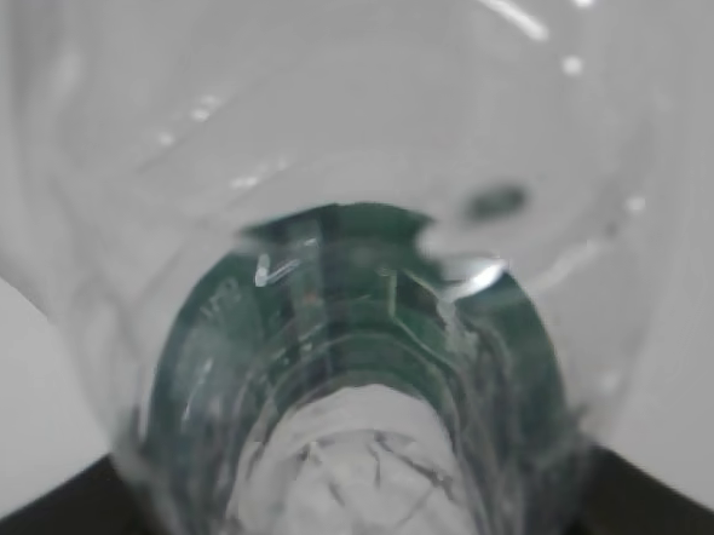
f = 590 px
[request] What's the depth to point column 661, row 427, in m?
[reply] 0.378 m
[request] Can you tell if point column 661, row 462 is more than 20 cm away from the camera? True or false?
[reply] true
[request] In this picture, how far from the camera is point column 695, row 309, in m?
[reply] 0.349 m
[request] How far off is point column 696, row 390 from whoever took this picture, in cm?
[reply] 36.2 cm
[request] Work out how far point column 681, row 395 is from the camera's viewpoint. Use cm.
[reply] 36.6 cm
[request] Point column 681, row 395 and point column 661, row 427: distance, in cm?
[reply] 2.7 cm
